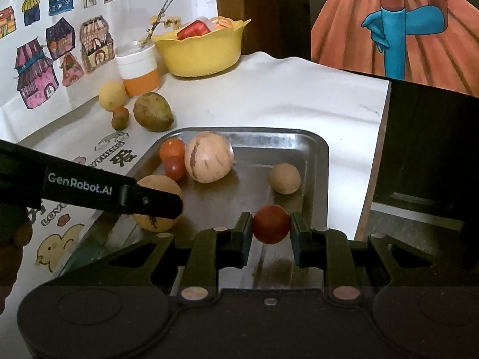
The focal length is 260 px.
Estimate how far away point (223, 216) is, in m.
0.216
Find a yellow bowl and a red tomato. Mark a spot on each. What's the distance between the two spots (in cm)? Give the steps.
Yellow bowl: pixel (207, 54), depth ≈ 46.2 cm
Red tomato: pixel (174, 165), depth ≈ 25.0 cm
Gap across the image ≈ 20.6 cm
Depth gap = 46.2 - 25.0 = 21.2 cm
Straight-line distance = √(gap across the image² + depth gap²) = √(20.6² + 21.2²) = 29.6 cm
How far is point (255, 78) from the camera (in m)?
0.489
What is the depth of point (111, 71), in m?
0.431
